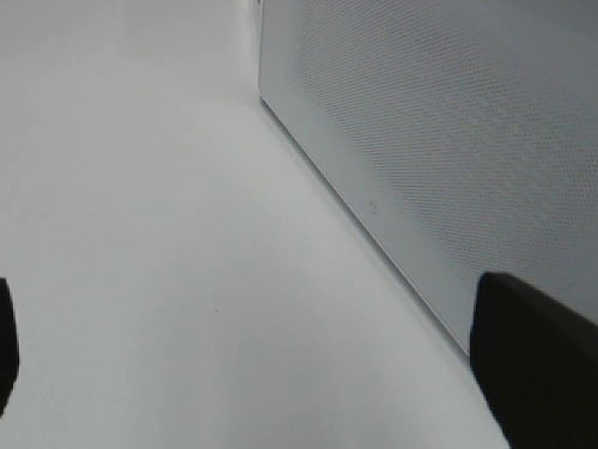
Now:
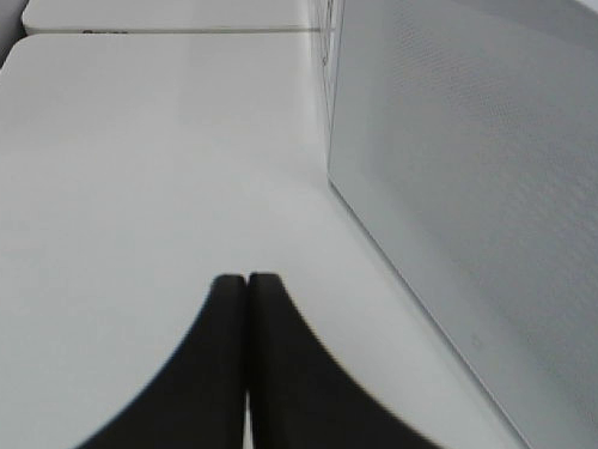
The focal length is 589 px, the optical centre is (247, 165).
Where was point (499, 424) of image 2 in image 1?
[390, 275]
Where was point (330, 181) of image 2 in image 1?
[261, 98]
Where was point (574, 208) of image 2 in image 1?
[435, 63]
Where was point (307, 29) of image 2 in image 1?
out of view
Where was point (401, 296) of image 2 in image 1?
[316, 186]
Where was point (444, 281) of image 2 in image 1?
[349, 163]
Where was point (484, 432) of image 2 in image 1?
[378, 281]
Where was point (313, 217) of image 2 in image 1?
[244, 126]
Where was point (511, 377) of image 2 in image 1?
[399, 233]
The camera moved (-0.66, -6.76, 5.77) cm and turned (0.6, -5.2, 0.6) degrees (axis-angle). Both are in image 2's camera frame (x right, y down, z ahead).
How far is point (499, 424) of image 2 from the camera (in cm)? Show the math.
In image 1: (390, 275)
Lens distortion: small
With the camera's turn undone = (390, 275) rotated by (-0.6, 5.2, -0.6) degrees = (450, 283)
Disparity in y = 283 - 424 = -141 px
Pixels from centre = 283 - 165 = 118 px
Depth = (focal length * move down - pixels from centre * move ahead) / disparity = (589 * (-6.76) - 118 * 5.77) / (-141) = (-3981.64 - 680.86) / (-141) = -4662.5 / (-141) = 33.1 cm
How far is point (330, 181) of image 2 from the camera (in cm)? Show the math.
In image 1: (261, 98)
Lens distortion: small
With the camera's turn undone = (261, 98) rotated by (-0.6, 5.2, -0.6) degrees = (314, 103)
Disparity in y = 103 - 181 = -78 px
Pixels from centre = 103 - 165 = -62 px
Depth = (focal length * move down - pixels from centre * move ahead) / disparity = (589 * (-6.76) - (-62) * 5.77) / (-78) = (-3981.64 - (-357.74)) / (-78) = -3623.9 / (-78) = 46.5 cm
